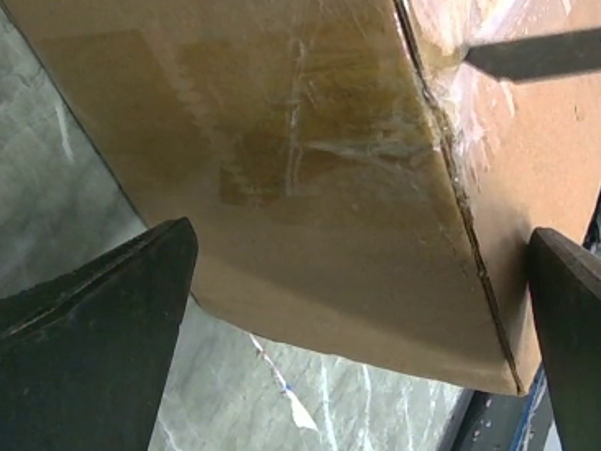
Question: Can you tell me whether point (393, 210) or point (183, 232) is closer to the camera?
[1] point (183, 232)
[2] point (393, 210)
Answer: [2]

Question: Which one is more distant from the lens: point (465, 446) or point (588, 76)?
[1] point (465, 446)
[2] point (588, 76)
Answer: [1]

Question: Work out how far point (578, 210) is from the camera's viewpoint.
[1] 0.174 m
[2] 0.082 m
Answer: [1]

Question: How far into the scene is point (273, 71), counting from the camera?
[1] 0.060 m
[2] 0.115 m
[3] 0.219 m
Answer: [2]

